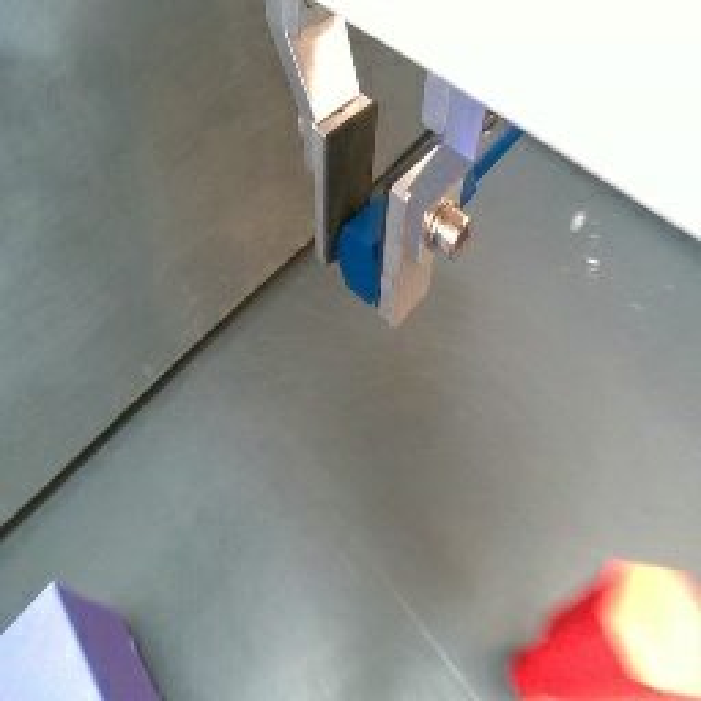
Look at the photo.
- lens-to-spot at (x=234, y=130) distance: 25.4 cm.
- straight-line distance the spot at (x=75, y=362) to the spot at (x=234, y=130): 13.2 cm.
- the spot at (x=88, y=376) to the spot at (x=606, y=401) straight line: 27.8 cm.
